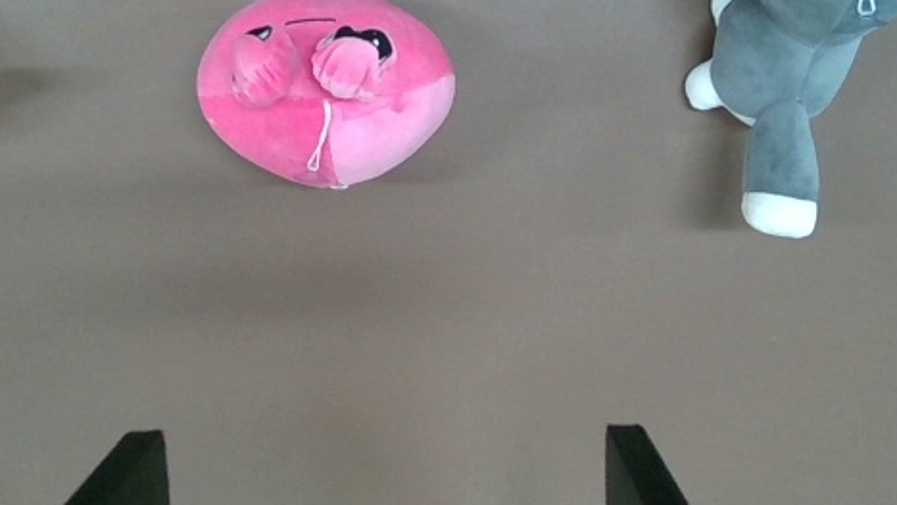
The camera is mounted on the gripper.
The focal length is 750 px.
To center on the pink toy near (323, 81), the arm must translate left.
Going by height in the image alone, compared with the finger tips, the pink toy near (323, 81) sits higher.
